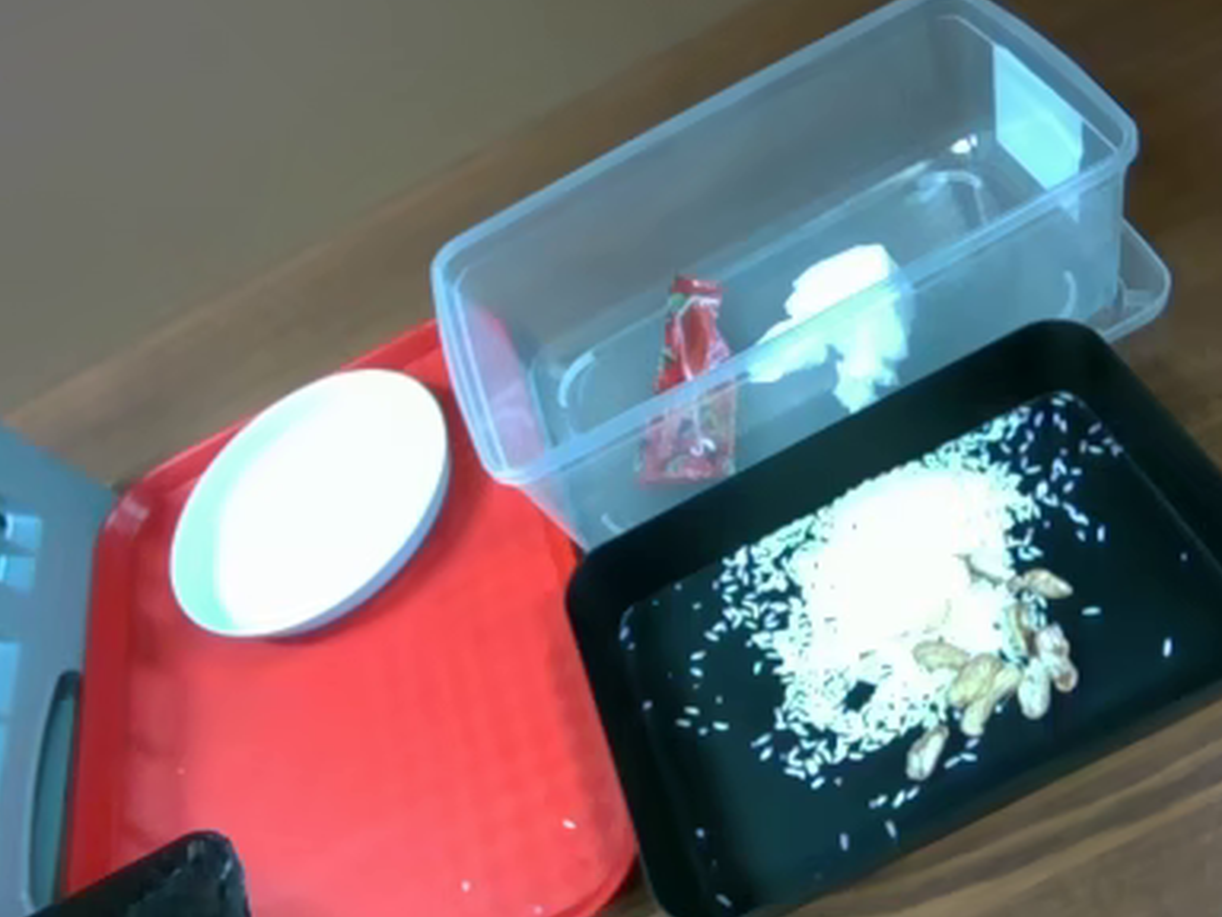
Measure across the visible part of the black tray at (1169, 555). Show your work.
Actual span ≈ 27.0 cm
Edges: (618, 764), (1213, 466)
Span in the image = √((1213 - 618)² + (764 - 466)²) = 665 px
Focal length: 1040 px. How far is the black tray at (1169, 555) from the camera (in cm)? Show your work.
Distance = focal length · actual span / span in the image = 1040 · 27.0 / 665 = 42.2 cm
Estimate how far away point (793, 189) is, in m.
0.58
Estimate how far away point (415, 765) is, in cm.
49.3
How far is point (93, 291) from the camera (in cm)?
77.0
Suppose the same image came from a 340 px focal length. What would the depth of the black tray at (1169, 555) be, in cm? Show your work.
Distance = focal length · actual span / span in the image = 340 · 27.0 / 665 = 13.8 cm
